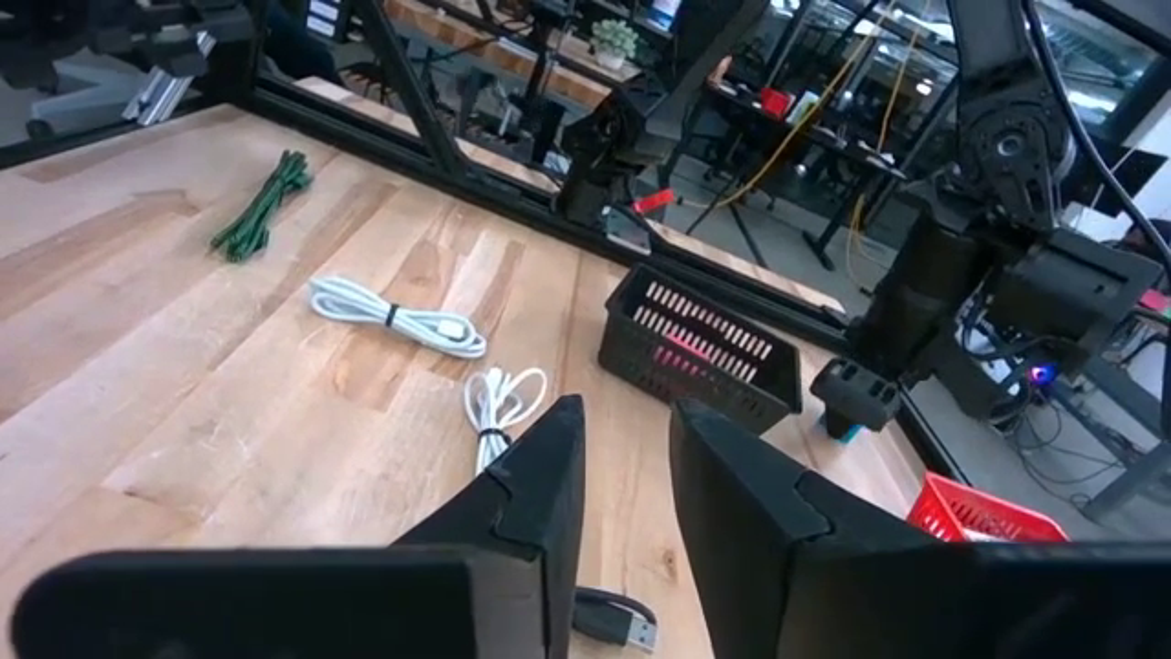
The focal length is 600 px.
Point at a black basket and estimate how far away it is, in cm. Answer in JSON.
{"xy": [685, 348], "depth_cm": 42.1}
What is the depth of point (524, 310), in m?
0.48
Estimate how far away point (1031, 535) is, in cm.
41.3
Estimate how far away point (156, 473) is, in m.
0.25
